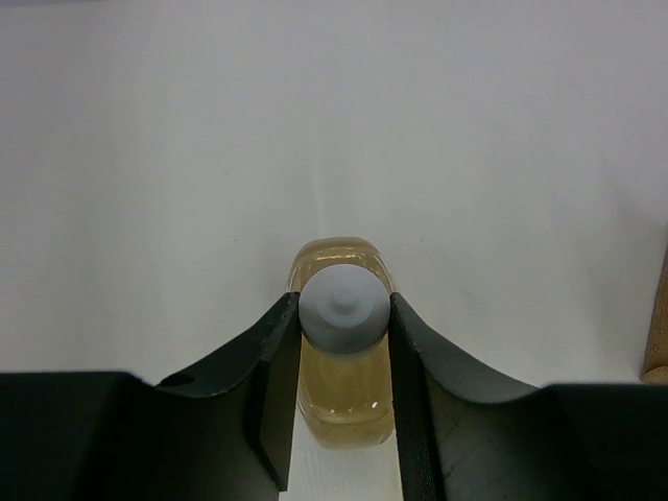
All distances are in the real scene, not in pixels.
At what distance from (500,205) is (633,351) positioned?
151 millimetres

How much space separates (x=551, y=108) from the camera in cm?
37.6

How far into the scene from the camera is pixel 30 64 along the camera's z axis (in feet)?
1.218

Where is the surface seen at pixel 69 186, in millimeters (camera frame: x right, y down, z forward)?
(-225, -54, 336)

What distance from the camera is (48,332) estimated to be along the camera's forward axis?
30.0cm

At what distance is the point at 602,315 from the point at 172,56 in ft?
1.434

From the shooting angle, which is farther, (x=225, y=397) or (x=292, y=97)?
(x=292, y=97)

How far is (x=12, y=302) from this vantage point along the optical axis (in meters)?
0.305

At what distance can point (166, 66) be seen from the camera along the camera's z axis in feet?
1.234

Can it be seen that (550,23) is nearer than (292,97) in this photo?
No

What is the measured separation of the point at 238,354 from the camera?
0.090m

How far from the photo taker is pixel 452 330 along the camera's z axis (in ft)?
1.023

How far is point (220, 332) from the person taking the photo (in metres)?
0.305

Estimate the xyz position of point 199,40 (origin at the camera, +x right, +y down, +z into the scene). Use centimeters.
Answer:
(-13.3, -20.2, 38.6)

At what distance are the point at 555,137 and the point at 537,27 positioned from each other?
0.127m

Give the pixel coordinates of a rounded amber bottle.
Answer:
[344, 402]

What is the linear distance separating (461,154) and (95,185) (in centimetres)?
31.3

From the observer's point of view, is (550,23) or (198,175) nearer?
(198,175)
